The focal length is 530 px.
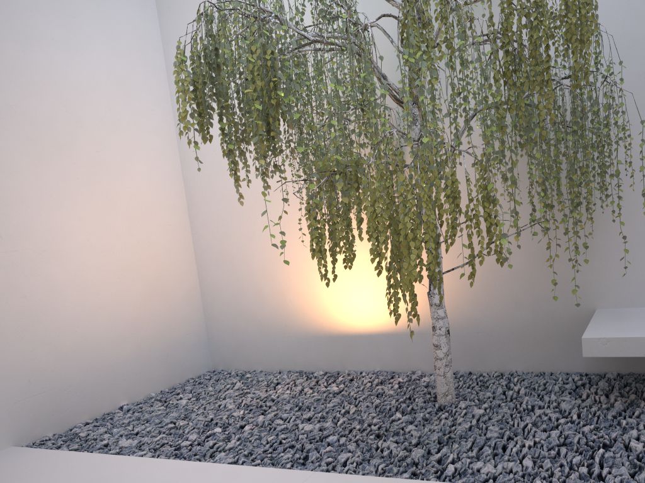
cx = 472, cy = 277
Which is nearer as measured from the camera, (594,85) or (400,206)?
(400,206)

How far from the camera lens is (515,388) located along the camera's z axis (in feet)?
10.6

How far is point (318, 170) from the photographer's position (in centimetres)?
229

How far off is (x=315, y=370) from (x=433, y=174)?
265 cm

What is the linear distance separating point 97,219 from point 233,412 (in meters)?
1.66

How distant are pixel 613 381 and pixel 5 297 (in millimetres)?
3616

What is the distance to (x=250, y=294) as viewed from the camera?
421 centimetres

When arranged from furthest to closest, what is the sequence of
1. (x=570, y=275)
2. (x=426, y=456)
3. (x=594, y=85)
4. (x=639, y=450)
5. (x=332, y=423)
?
1. (x=570, y=275)
2. (x=332, y=423)
3. (x=594, y=85)
4. (x=426, y=456)
5. (x=639, y=450)

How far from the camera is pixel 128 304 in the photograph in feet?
12.4

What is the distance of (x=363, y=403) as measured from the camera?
3280 millimetres

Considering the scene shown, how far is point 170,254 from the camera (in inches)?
163

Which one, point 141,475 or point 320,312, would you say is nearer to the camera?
point 141,475

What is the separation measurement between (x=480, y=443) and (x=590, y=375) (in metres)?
1.09

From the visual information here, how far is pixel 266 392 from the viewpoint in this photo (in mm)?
3714

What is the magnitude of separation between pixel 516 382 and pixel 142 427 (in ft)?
7.60

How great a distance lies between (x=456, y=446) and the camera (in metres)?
2.50

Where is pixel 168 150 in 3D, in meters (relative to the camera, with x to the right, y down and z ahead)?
(-2.39, -0.99, 4.15)

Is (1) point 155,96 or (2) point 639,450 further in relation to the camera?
(1) point 155,96

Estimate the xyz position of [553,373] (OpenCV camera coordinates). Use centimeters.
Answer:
(55, 63, 346)

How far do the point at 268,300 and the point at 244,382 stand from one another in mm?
643

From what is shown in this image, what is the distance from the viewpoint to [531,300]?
136 inches

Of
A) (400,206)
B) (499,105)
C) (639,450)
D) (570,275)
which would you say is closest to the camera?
(400,206)

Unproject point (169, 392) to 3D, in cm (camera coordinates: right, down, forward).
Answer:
(-225, 87, 397)
